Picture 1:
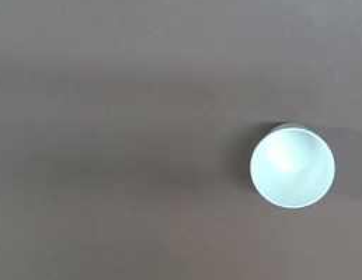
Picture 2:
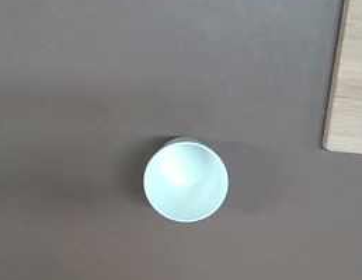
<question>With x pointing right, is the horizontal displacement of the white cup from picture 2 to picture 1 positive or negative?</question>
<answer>positive</answer>
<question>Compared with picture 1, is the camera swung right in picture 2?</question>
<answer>yes</answer>
